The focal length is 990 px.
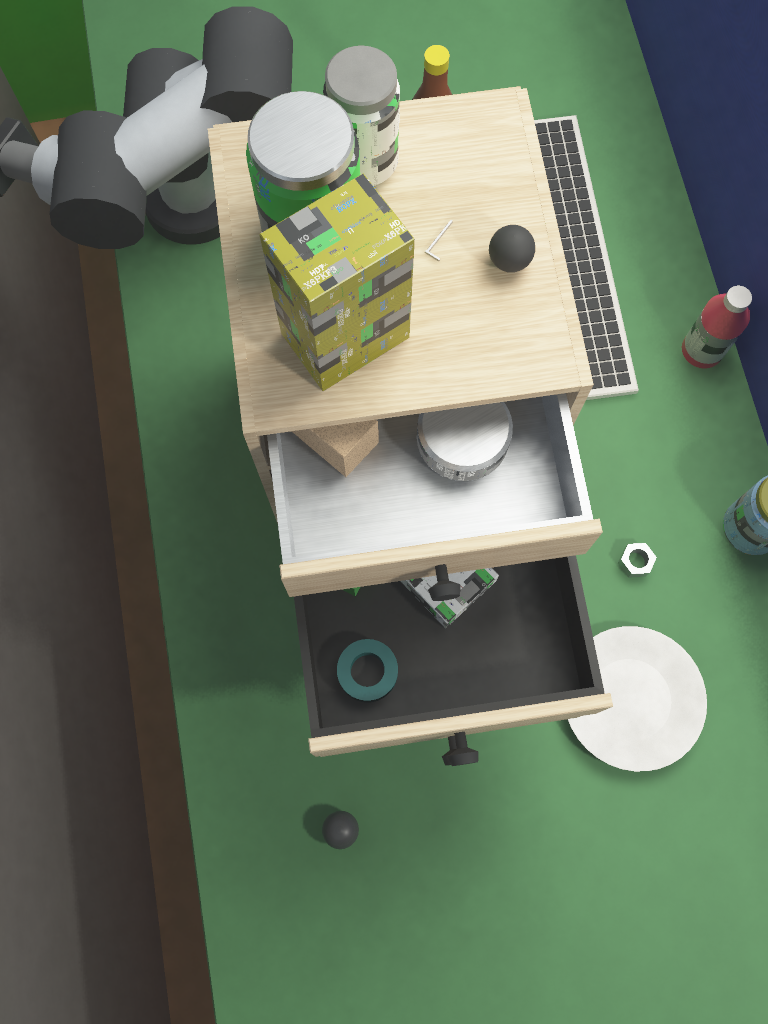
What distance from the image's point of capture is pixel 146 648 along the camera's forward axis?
6.428 ft

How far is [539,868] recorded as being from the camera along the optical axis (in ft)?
3.797

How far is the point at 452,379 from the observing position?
2.754ft

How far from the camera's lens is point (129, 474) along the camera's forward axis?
2061 millimetres

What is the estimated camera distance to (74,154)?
1.119 m

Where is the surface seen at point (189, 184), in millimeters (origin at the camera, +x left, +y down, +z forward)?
(255, -430, 1303)

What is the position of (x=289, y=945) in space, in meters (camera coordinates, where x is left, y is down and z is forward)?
(0.108, 0.495, 1.134)

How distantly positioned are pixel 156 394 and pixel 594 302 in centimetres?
60.2

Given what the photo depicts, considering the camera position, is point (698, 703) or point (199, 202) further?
point (199, 202)

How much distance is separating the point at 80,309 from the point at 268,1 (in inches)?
33.15

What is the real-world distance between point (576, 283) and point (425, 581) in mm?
603

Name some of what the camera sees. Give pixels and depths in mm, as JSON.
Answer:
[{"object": "can", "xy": [465, 440], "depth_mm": 878}]

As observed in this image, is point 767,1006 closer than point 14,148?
Yes

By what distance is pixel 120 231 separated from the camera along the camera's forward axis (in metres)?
1.163

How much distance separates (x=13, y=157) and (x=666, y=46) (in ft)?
2.927

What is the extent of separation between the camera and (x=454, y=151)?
0.903 metres

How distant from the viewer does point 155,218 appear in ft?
4.464

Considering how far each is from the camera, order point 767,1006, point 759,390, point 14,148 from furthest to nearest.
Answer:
point 759,390 → point 14,148 → point 767,1006
